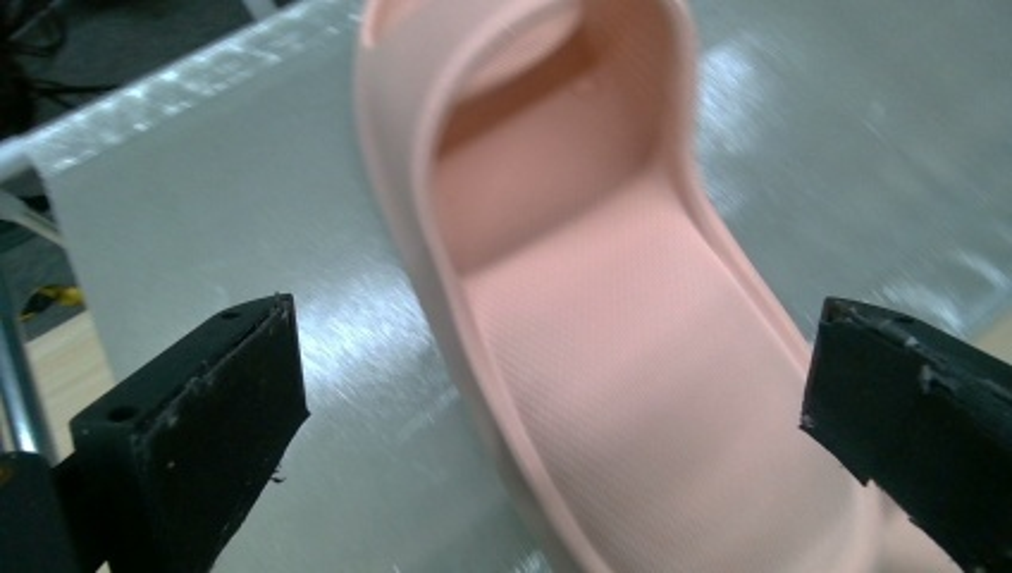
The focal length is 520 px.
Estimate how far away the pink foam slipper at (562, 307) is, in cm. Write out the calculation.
True span ≈ 11.0 cm
Edges: (444, 354), (733, 241)
Span in pixels = sqrt((733 - 444)^2 + (354 - 241)^2) = 310 px
Depth = focal length * true span / span in pixels = 520 * 11.0 / 310 = 18.5 cm
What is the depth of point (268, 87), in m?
0.21
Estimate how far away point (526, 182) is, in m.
0.20
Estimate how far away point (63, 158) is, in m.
0.20
